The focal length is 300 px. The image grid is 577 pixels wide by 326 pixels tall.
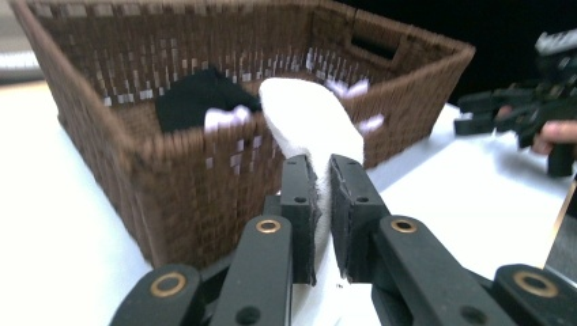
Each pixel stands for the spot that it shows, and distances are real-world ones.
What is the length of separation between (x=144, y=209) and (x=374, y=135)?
0.22 metres

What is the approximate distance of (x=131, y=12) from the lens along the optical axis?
12.39 inches

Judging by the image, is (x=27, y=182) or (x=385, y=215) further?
(x=27, y=182)

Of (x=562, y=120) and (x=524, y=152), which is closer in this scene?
(x=562, y=120)

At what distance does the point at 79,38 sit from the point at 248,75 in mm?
224

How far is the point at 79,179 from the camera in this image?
0.879ft

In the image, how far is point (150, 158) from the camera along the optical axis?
12.8 centimetres

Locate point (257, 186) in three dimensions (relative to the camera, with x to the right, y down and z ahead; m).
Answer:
(-0.021, 0.016, 0.197)

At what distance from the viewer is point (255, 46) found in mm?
445

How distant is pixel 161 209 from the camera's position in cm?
15.1

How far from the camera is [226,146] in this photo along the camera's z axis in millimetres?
157

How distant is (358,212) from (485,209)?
0.30m

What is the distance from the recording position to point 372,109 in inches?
9.54

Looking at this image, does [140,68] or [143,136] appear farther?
[140,68]

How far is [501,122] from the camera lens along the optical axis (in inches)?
12.93

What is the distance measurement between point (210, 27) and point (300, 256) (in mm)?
378

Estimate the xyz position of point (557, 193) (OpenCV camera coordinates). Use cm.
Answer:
(31.8, 3.6, 34.8)

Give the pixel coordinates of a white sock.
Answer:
(309, 128)
